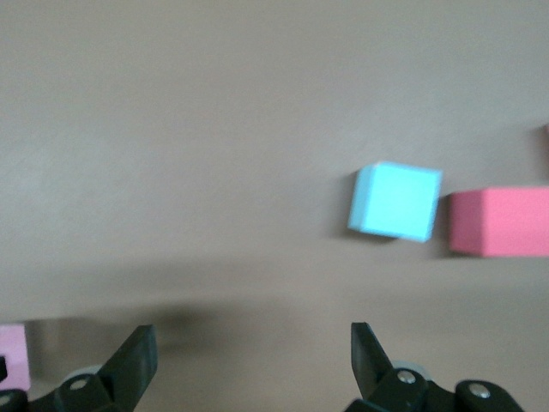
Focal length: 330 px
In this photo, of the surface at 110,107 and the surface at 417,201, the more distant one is the surface at 110,107.
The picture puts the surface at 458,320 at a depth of 0.344 m.
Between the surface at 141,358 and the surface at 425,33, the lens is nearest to the surface at 141,358.
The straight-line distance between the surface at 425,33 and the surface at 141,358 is 0.388 m.
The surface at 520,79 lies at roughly 0.344 m from the camera.
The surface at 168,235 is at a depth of 0.352 m.
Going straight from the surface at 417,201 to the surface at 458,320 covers 0.152 m.
